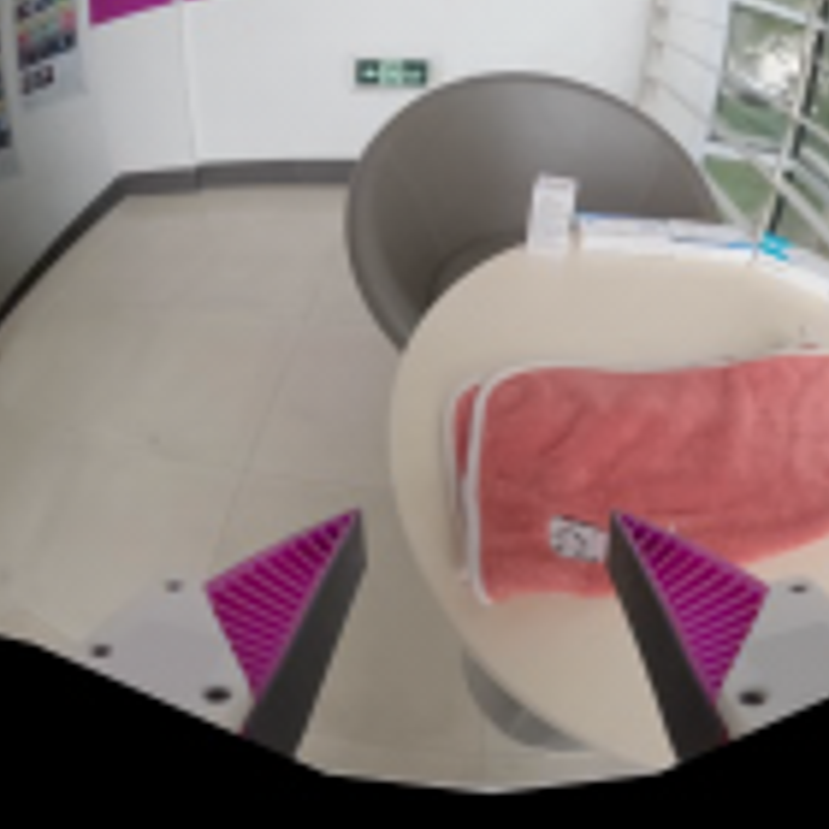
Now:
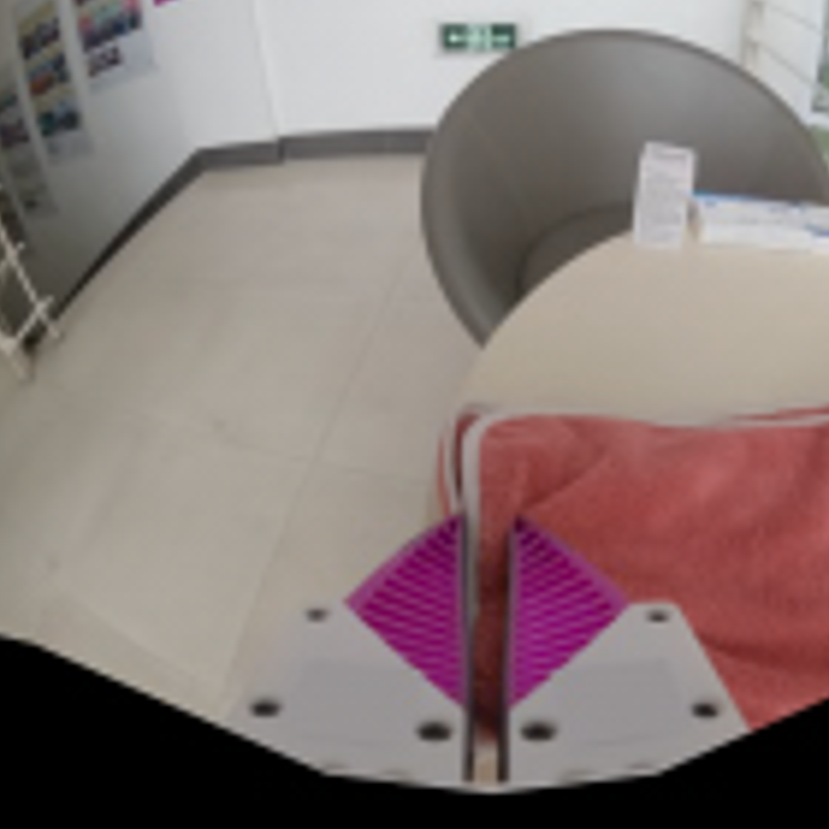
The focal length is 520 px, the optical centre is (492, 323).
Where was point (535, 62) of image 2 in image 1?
[450, 101]
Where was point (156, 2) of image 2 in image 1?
[92, 24]
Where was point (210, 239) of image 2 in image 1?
[133, 263]
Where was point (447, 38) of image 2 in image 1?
[362, 73]
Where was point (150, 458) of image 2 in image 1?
[88, 472]
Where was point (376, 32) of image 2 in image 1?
[295, 65]
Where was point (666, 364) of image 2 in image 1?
[553, 333]
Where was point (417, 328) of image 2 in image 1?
[333, 347]
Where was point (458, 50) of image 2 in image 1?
[372, 85]
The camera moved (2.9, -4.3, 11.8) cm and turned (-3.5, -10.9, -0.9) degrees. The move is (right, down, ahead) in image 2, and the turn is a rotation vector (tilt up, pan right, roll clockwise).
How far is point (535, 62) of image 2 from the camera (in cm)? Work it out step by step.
In image 1: (450, 101)
Lens distortion: too large to triangulate
Estimated depth ≈ 91.7 cm
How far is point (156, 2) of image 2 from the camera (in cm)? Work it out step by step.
In image 1: (92, 24)
Lens distortion: too large to triangulate
Estimated depth ≈ 189.6 cm
